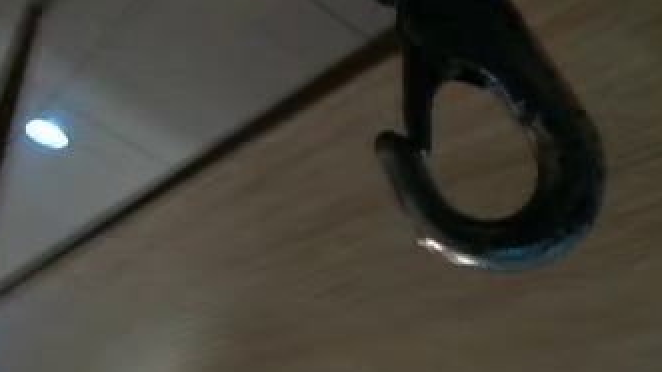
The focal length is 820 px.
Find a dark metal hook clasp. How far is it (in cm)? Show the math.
Location: (463, 29)
Edges: (398, 16), (555, 257)
Span in the image = √((555 − 398)² + (257 − 16)²) = 288 px
True span ≈ 3.2 cm
Distance = focal length × true span ÷ span in the image = 820 × 3.2 ÷ 288 = 9.1 cm
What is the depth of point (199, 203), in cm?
18.4
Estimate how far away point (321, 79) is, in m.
0.155
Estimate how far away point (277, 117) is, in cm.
16.0
